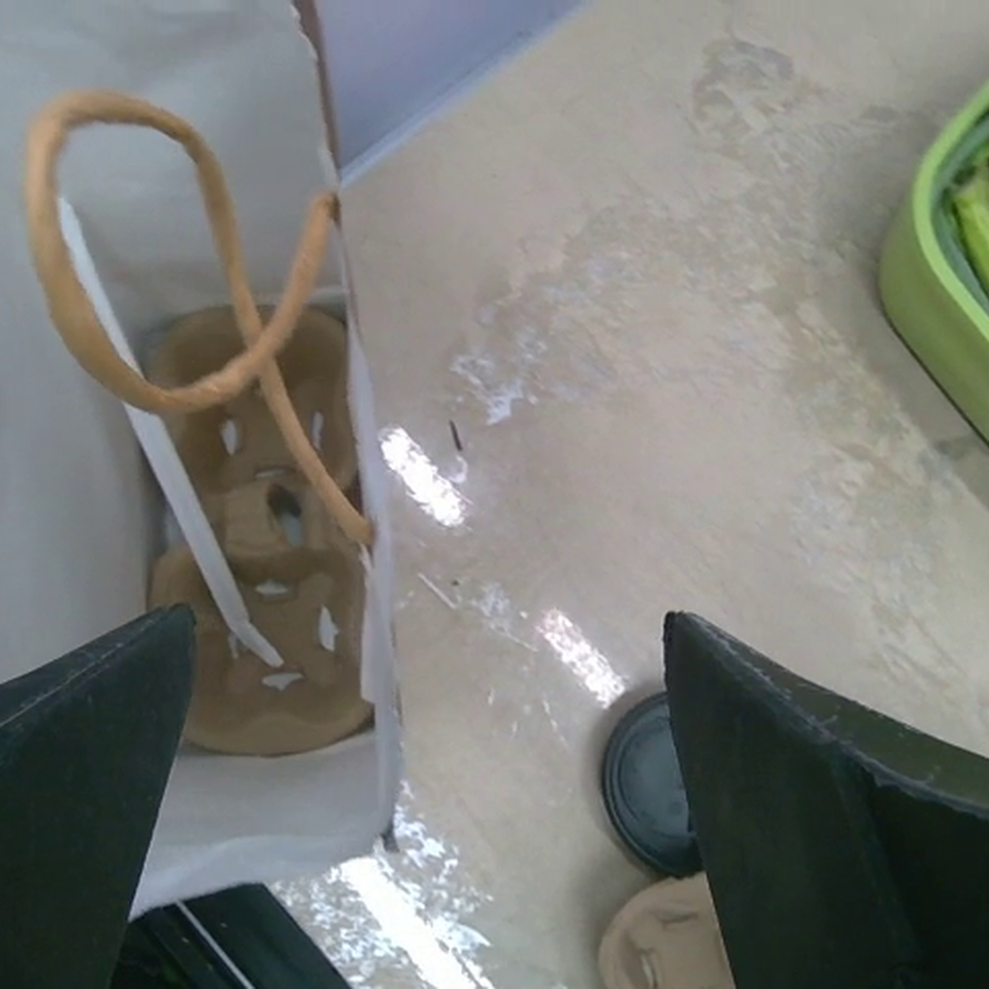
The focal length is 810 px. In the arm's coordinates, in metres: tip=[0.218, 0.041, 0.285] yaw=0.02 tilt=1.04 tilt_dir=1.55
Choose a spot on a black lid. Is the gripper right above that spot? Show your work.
Black lid: at (643, 773)
Where the gripper would land: (412, 649)
Gap right in the picture ≈ 0.118 m
Gap up in the picture ≈ -0.061 m
Picture right, in the arm's axes = (cos(yaw), sin(yaw)) = (cos(0.02), sin(0.02)) = (1.000, 0.020)
Picture up, in the arm's axes = (-sin(yaw), cos(yaw)) = (-0.020, 1.000)
Move = gap right * picture right + gap up * picture up = 0.118 * (1.000, 0.020) + (-0.061) * (-0.020, 1.000) = (0.119, -0.059) m
Goal = tip + move = (0.218, 0.041) + (0.119, -0.059) = (0.337, -0.018) m
Distance to move = sqrt(0.119^2 + (-0.059)^2) = 0.133 m
Lined up (within 0.02 m)? 0.133 >= 0.02, so no
